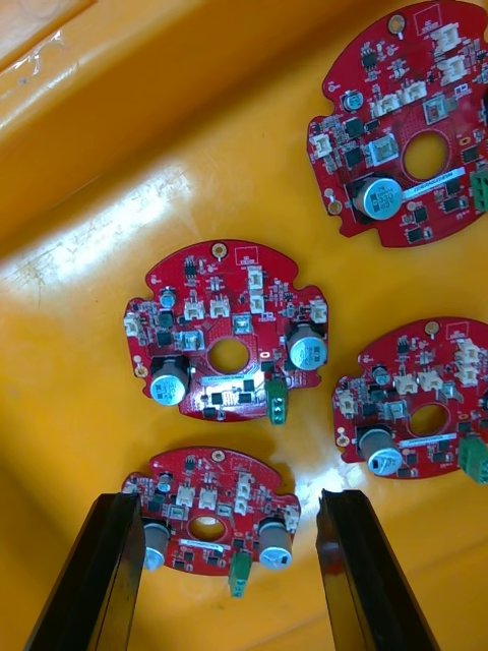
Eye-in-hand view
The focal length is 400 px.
Q: Looking at this photo, what's the depth of the board at column 204, row 489?
Options: 0.326 m | 0.197 m
A: 0.197 m
Q: Guess how far the spot at pixel column 439, row 410 is from the lens.
Options: 0.284 m | 0.193 m
A: 0.193 m
Q: Need the closer of the spot at pixel column 302, row 335 and the spot at pixel column 295, row 643 to the camera.
Options: the spot at pixel column 302, row 335 | the spot at pixel column 295, row 643
A: the spot at pixel column 302, row 335
Q: i need the depth for the spot at pixel column 165, row 542
Options: 0.846 m | 0.203 m | 0.326 m | 0.526 m
A: 0.203 m
Q: Could you estimate how far the spot at pixel column 220, row 479 is from the camera?
Options: 0.194 m | 0.104 m | 0.673 m | 0.362 m
A: 0.194 m
